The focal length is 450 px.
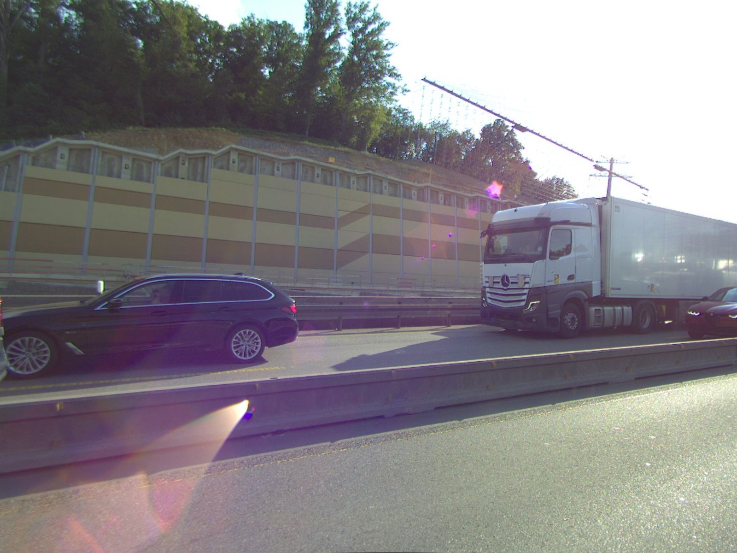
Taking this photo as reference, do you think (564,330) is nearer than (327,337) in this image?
No

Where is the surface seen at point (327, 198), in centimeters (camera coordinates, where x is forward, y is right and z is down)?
(5534, -489, -911)

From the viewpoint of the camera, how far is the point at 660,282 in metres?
14.7

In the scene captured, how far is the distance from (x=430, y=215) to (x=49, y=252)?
4389 cm

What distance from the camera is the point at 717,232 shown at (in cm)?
1668

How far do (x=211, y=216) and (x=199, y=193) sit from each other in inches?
98.5

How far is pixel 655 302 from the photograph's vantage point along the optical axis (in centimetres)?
1523

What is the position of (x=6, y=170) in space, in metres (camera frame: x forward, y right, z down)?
(40.36, -30.79, -8.68)

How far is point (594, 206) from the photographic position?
13.0 metres

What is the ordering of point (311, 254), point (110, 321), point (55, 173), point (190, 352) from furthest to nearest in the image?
1. point (311, 254)
2. point (55, 173)
3. point (190, 352)
4. point (110, 321)

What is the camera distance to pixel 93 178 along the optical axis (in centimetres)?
4280

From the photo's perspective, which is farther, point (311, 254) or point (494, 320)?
point (311, 254)

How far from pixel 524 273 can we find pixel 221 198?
139ft

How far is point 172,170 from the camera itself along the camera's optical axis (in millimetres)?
47407

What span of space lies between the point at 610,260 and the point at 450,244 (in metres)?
52.7

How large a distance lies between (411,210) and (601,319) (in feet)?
165

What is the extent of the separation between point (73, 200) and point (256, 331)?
4207 cm

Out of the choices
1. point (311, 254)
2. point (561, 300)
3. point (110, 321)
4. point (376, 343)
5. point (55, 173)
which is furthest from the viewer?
point (311, 254)

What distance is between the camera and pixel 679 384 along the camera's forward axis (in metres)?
6.62

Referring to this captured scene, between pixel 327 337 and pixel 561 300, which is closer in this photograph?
pixel 327 337

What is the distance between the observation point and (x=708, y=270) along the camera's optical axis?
1640cm

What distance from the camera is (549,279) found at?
11954 millimetres

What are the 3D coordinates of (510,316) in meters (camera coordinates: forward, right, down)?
(12.35, 3.94, 1.05)
